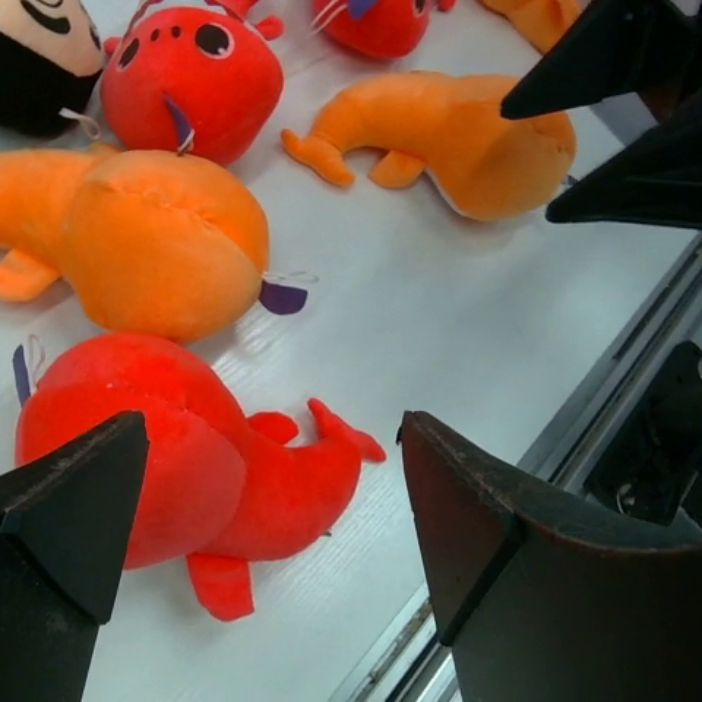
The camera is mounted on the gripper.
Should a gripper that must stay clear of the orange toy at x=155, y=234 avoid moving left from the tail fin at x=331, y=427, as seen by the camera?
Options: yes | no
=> yes
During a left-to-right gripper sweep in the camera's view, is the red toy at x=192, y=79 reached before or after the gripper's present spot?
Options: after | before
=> before
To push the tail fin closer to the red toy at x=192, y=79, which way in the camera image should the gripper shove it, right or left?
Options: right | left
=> left
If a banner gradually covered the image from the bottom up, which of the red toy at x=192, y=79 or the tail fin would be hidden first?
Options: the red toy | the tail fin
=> the tail fin
